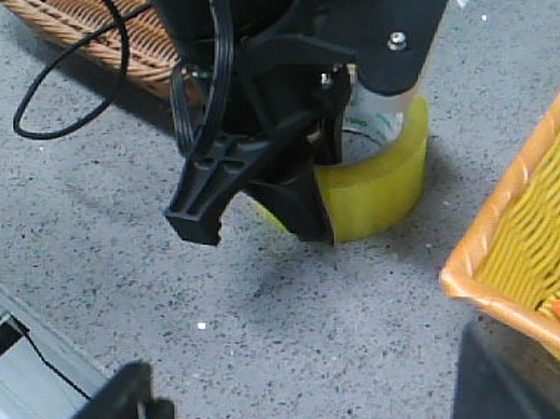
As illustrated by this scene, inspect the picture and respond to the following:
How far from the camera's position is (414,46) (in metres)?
0.290

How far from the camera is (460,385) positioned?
0.349ft

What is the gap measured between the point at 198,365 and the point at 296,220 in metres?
0.089

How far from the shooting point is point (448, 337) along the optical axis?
37.1 centimetres

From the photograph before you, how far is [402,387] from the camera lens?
14.01 inches

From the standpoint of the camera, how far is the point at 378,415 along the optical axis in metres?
0.347

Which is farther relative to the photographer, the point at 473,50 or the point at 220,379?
the point at 473,50

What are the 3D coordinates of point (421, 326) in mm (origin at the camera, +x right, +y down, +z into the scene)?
(74, 61, 376)

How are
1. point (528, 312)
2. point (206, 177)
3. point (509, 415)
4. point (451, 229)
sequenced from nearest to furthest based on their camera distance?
point (509, 415), point (528, 312), point (206, 177), point (451, 229)

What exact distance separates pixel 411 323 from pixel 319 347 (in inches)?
1.95

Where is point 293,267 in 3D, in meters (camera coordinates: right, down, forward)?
(0.007, 0.033, 0.407)

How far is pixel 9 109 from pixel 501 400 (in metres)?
0.484

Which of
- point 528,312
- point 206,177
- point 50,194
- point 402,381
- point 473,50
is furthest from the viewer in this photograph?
point 473,50

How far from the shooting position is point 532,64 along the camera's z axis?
19.80 inches

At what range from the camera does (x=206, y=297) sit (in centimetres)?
39.9

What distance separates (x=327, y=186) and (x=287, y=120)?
5.9 centimetres

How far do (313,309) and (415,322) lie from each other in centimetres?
5.4

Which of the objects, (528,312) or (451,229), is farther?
(451,229)

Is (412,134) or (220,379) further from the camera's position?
(412,134)

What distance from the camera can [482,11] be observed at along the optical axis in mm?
546

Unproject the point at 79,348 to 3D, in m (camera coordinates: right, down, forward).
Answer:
(-0.105, 0.073, 0.385)

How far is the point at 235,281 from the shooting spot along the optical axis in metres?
0.404

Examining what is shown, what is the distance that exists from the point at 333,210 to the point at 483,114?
0.149 metres
